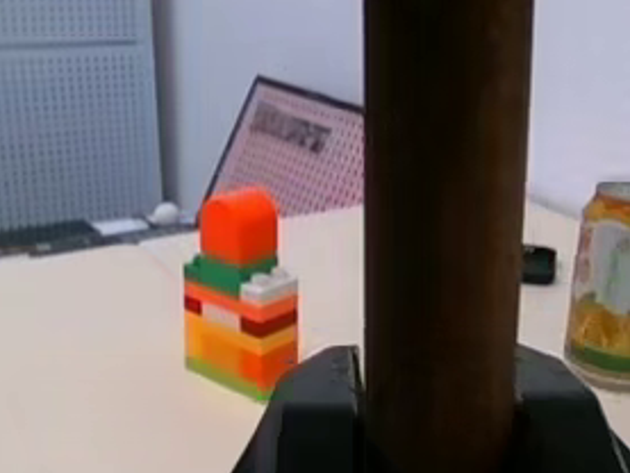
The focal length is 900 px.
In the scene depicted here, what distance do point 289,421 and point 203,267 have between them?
0.434 meters

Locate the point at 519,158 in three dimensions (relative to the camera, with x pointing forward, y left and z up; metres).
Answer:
(0.069, -0.016, 0.006)

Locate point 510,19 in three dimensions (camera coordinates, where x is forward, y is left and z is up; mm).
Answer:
(66, -14, 16)

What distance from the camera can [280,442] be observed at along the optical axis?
73 mm

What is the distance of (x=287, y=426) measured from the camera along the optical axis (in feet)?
0.245

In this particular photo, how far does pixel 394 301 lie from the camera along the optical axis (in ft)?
0.229

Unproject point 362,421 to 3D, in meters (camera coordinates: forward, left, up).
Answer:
(0.076, -0.004, -0.016)

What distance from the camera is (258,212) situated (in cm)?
48.9

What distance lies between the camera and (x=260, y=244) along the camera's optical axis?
1.619 ft

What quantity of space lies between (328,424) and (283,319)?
432 millimetres

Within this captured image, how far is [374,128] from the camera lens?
0.069m

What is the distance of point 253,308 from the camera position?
19.26 inches

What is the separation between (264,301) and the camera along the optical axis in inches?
19.31

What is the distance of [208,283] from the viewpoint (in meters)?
0.506
